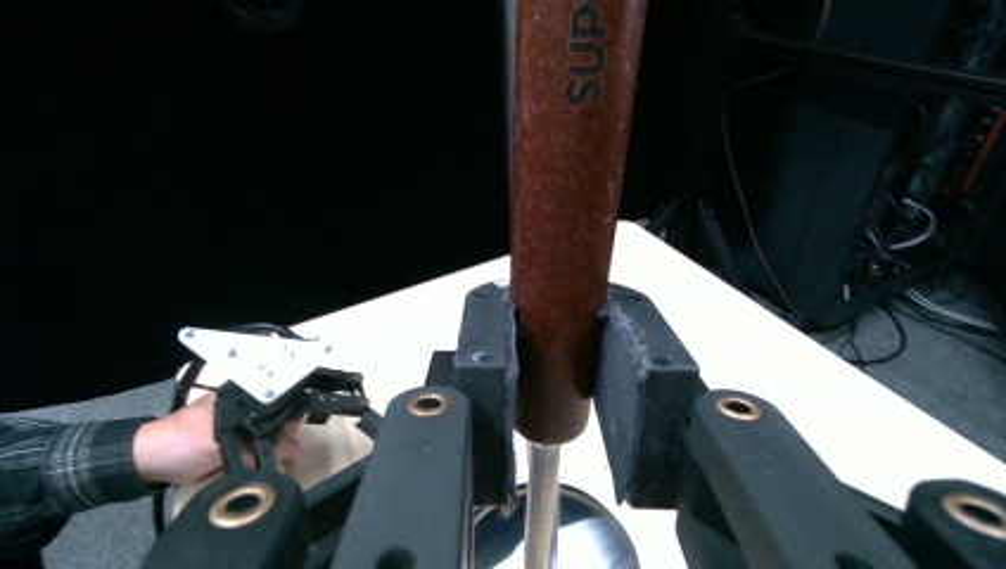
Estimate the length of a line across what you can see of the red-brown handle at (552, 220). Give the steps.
True size ≈ 1.6 cm
Edges: (514, 219), (616, 222)
Size in pixels = √((616 - 514)² + (222 - 219)²) = 102 px
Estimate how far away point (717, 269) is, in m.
1.475
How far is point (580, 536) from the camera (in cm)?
36.7
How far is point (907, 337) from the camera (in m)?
1.393
